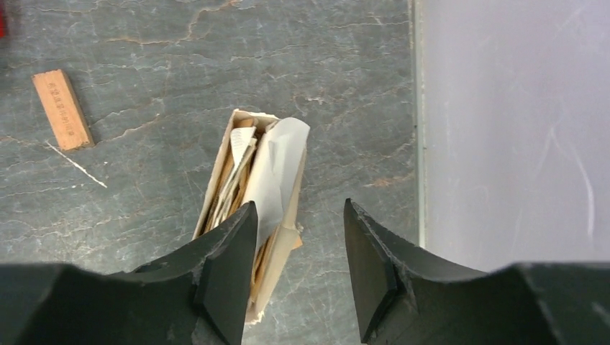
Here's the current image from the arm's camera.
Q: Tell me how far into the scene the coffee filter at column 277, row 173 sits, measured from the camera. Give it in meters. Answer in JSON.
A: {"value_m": 0.20}
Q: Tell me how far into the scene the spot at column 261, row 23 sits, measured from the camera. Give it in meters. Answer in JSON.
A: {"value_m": 0.36}
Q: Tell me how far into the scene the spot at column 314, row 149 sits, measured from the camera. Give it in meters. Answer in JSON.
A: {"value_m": 0.36}
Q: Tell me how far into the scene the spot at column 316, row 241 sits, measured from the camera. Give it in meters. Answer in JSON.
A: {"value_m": 0.35}
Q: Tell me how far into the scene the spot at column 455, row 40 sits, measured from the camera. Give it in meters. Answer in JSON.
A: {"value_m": 0.38}
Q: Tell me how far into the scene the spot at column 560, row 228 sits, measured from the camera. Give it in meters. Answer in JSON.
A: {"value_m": 0.26}
